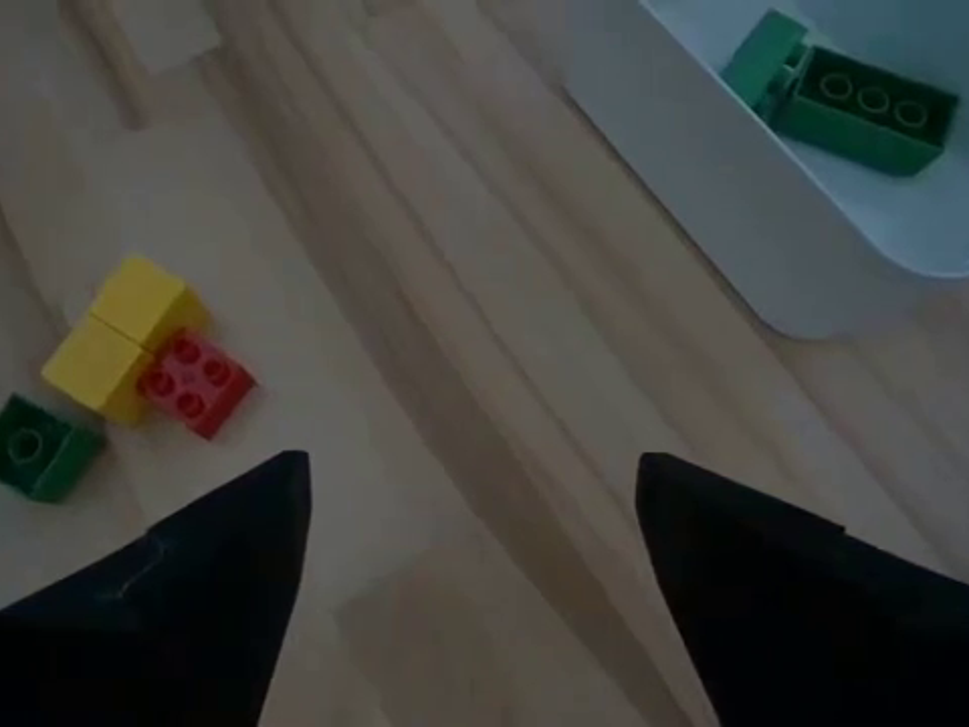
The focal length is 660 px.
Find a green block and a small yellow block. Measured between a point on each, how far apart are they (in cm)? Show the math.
Green block: pixel (37, 451), depth ≈ 25.0 cm
Small yellow block: pixel (150, 305), depth ≈ 25.9 cm
Difference in the image plane ≈ 6.9 cm
Depth difference = 25.9 - 25.0 = 0.9 cm
Total distance = √(difference in the image plane² + depth difference²) = √(6.9² + 0.9²) = 7.0 cm
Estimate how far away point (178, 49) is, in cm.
33.6
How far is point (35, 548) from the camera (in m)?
0.261
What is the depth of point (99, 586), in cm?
6.3
